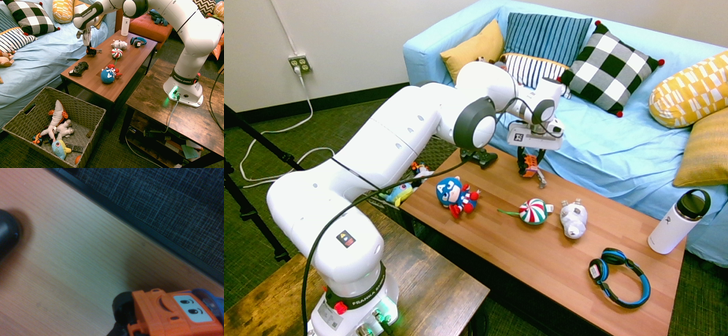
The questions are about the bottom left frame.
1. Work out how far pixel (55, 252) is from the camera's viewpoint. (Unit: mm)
164
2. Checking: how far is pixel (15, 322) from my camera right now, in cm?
18.4
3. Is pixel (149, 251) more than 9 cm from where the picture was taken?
Yep.
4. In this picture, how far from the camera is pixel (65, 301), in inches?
6.8
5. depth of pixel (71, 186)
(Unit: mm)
151
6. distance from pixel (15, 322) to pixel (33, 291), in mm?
36
